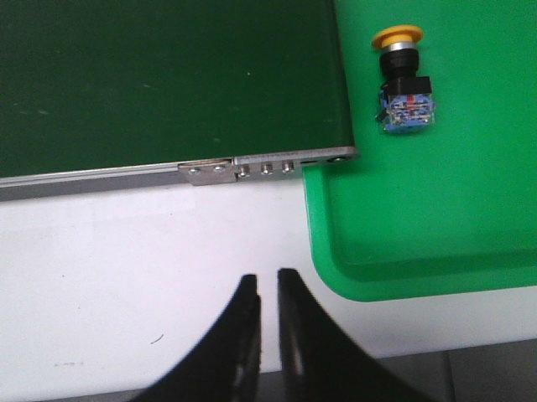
- How far to the side of the end effector does the button at <403, 79> lie, in cm? Number only. Positive means right.
= 9.8
- How far to the side of the end effector does the bright green tray at <470, 218> lie, in cm? Number only. Use signs: + is right.
= 15.0
- How far ahead along the tool axis is the bright green tray at <470, 218> from the TCP, in cm? Number only.
= 18.2
- vertical distance from gripper axis to the button at <403, 79> (end-effector frame), in cm? Number only. Positive means up.
= 4.2
- Tell me how much farther the gripper must advance to line up with the button at <403, 79>. (Unit: cm) Number only.
= 20.9
